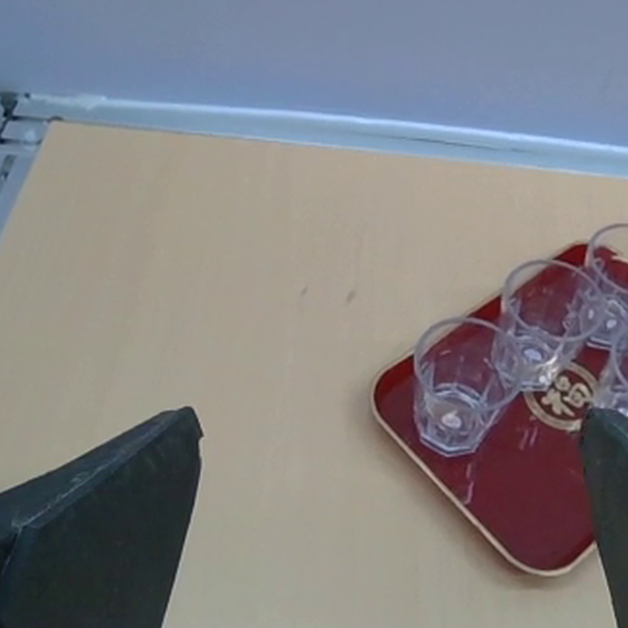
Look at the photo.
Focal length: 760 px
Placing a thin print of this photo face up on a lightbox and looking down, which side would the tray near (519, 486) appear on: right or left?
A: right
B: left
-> A
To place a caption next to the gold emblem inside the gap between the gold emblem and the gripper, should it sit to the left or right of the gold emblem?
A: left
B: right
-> A
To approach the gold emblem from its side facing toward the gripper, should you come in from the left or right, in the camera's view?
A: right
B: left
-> B
